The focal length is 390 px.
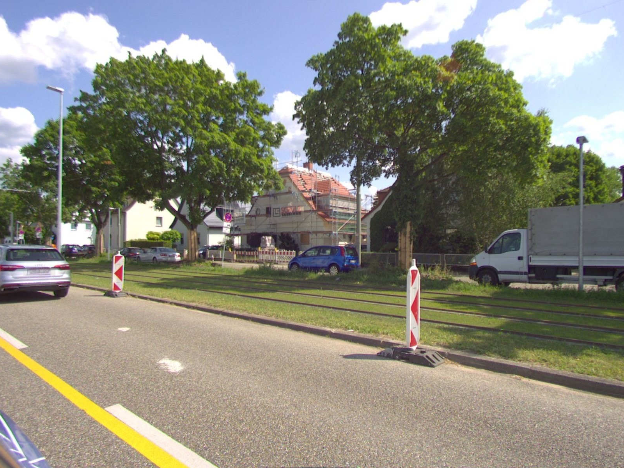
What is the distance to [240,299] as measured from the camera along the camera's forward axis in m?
11.0

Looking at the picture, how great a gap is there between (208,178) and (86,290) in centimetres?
1803

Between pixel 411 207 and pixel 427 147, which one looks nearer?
pixel 427 147

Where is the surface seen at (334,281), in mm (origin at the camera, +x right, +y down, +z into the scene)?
(915, 1940, 16235)

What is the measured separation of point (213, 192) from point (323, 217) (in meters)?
12.4

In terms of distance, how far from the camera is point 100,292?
40.5 ft

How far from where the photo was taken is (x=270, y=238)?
40692 millimetres

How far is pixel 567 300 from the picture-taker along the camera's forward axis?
1070 cm

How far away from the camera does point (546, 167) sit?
1407 cm

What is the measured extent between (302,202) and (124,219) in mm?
36272

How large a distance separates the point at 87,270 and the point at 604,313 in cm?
1222

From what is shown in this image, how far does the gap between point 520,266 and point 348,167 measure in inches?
357

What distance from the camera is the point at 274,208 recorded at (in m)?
40.4

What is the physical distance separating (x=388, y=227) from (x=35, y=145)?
3208 cm

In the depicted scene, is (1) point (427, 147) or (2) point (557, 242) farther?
(1) point (427, 147)

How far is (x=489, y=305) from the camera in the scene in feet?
32.0

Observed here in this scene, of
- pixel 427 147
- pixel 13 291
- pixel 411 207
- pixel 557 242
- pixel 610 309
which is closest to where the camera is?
pixel 13 291

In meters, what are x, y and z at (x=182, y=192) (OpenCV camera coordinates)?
(-8.22, -2.54, 24.72)

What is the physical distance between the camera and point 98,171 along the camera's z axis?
3690cm

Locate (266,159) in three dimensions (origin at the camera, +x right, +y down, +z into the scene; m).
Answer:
(-3.24, -5.24, 28.15)

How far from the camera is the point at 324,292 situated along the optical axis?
1278cm

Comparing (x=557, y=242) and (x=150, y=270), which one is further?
(x=150, y=270)

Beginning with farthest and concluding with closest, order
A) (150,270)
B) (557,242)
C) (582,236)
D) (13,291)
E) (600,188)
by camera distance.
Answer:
(600,188)
(150,270)
(557,242)
(582,236)
(13,291)
